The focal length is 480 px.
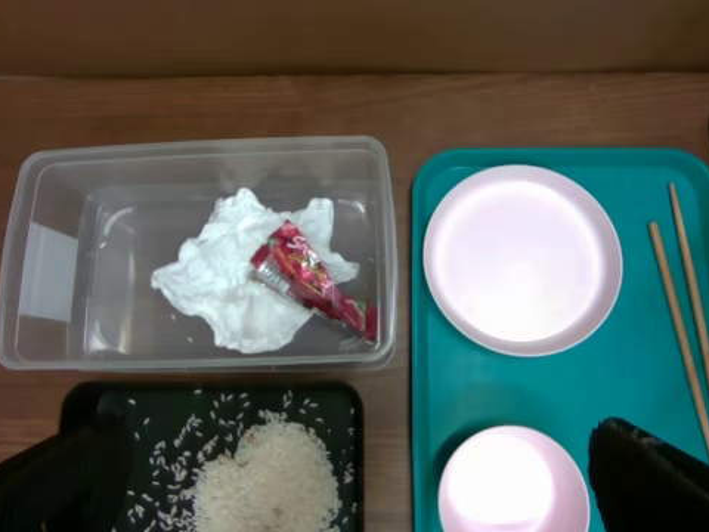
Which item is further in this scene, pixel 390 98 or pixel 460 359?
pixel 390 98

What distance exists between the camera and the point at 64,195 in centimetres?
45.1

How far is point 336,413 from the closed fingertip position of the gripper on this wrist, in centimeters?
37.0

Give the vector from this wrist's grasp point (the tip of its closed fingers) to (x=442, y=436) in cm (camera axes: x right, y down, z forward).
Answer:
(8.0, 12.3, 34.4)

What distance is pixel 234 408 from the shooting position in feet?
1.497

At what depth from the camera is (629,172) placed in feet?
1.592

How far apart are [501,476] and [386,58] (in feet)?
1.397

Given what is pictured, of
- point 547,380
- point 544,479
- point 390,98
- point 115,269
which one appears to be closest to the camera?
point 544,479

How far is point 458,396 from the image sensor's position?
0.446 metres

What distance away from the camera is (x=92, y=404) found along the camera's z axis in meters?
0.459

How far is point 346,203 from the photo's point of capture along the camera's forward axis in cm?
49.2

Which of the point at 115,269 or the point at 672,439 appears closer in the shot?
the point at 672,439

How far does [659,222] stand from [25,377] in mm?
649

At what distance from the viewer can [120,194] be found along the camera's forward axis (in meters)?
0.491

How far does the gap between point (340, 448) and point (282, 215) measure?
23.1 centimetres

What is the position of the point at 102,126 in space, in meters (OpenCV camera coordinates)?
(-0.281, -0.156, 0.538)

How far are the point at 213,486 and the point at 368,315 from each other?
211mm

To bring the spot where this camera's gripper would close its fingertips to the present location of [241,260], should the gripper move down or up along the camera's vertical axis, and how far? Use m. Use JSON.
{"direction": "up", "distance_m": 0.039}

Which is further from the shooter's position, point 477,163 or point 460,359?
point 477,163

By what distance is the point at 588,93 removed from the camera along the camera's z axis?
20.14 inches

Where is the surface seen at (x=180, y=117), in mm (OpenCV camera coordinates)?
(-192, -165, 535)

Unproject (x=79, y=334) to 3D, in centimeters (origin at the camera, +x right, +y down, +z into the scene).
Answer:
(-26.6, 6.6, 46.6)

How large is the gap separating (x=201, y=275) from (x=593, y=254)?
381mm

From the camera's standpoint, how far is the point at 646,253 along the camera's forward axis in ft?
1.530

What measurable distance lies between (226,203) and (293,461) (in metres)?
0.254

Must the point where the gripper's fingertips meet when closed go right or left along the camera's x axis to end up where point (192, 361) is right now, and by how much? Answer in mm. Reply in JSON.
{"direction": "left", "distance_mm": 127}

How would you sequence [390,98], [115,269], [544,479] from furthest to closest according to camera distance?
1. [390,98]
2. [115,269]
3. [544,479]
